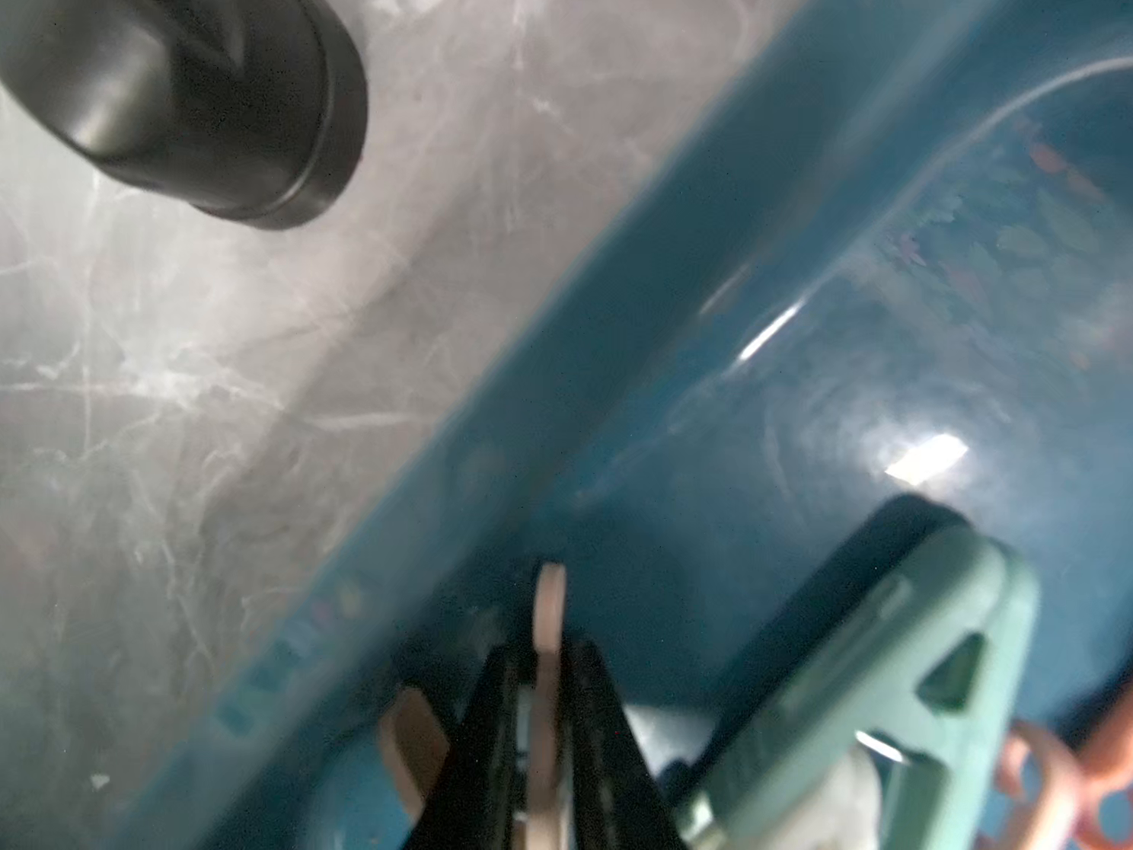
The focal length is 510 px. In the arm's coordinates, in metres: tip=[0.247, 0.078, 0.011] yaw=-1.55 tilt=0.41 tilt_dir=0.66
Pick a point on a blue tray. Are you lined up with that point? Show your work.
Blue tray: at (765, 292)
Where the gripper would land: (534, 668)
Gap right in the picture ~ 0.036 m
Gap up in the picture ~ 0.065 m
Picture right, in the arm's axes = (cos(yaw), sin(yaw)) = (cos(-1.55), sin(-1.55)) = (0.021, -1.000)
Picture up, in the arm's axes = (-sin(yaw), cos(yaw)) = (1.000, 0.021)
Move = gap right * picture right + gap up * picture up = 0.036 * (0.021, -1.000) + 0.065 * (1.000, 0.021) = (0.066, -0.035) m
Goal = tip + move = (0.247, 0.078) + (0.066, -0.035) = (0.313, 0.043) m
Distance to move = sqrt(0.066**2 + (-0.035)**2) = 0.075 m
Lined up (within 0.02 m)? 0.075 >= 0.02, so no
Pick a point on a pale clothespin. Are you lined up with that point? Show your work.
Pale clothespin: at (550, 593)
Where the gripper would land: (534, 668)
Gap right in the picture ~ 0.004 m
Gap up in the picture ~ 0.017 m
Picture right, in the arm's axes = (cos(yaw), sin(yaw)) = (cos(-1.55), sin(-1.55)) = (0.021, -1.000)
Picture up, in the arm's axes = (-sin(yaw), cos(yaw)) = (1.000, 0.021)
Move = gap right * picture right + gap up * picture up = 0.004 * (0.021, -1.000) + 0.017 * (1.000, 0.021) = (0.017, -0.004) m
Goal = tip + move = (0.247, 0.078) + (0.017, -0.004) = (0.264, 0.074) m
Distance to move = sqrt(0.017**2 + (-0.004)**2) = 0.017 m
Lined up (within 0.02 m)? 0.017 < 0.02, so yes
